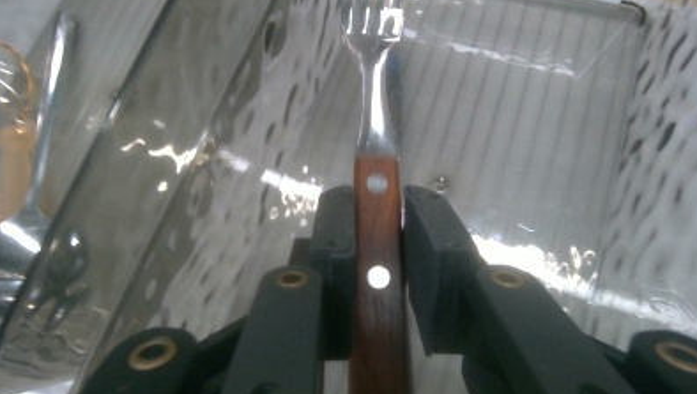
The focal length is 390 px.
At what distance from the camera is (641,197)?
15.2cm

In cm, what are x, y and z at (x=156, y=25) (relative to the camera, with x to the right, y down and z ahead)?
(-6.8, -6.1, 13.5)

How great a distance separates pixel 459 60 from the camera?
0.675 feet

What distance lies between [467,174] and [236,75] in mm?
124

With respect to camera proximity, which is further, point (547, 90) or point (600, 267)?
point (547, 90)

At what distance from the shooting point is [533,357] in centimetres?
5.1

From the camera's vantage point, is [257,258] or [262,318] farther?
[257,258]

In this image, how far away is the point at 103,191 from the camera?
129 millimetres

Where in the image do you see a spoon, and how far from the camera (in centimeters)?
(18, 218), 19.2 centimeters

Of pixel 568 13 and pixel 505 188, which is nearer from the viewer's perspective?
pixel 505 188

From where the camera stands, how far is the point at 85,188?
122 mm

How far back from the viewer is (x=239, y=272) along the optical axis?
182mm

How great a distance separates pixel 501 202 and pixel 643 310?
2.71 inches

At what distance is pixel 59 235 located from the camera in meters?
0.117

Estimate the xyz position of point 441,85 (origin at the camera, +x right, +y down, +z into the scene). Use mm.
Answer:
(49, -59, 203)

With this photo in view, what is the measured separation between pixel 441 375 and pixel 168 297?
126 mm

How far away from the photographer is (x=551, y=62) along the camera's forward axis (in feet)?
0.661

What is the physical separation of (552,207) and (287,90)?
13.2 centimetres
